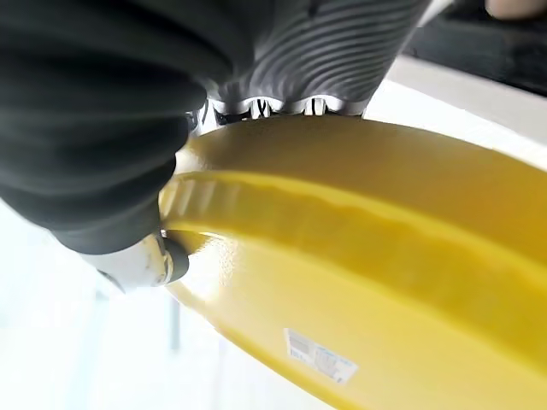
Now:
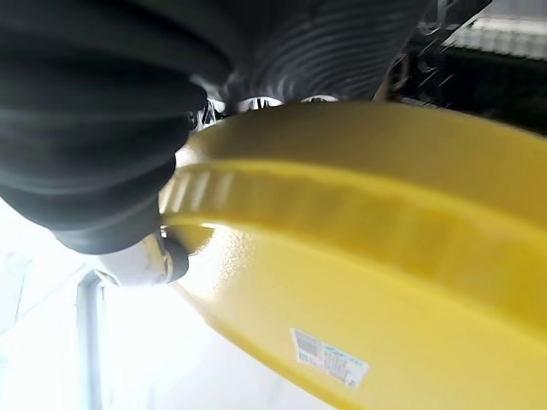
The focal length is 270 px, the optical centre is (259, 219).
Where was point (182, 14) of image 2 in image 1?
on the gripper
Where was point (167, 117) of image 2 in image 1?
on the gripper
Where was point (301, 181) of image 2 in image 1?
moved
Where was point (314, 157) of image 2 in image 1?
moved
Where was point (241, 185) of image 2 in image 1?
moved
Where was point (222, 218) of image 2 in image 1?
moved
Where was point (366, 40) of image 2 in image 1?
on the gripper
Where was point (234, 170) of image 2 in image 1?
moved
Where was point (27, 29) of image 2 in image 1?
on the gripper
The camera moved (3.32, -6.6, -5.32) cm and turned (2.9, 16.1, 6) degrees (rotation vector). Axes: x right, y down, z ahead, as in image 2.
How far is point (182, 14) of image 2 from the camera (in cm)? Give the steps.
In image 1: it moves with the camera, so can't triangulate
Depth by eye ≈ 4.1 cm
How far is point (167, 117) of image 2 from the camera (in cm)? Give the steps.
In image 1: it moves with the camera, so can't triangulate
Depth by eye ≈ 5.5 cm
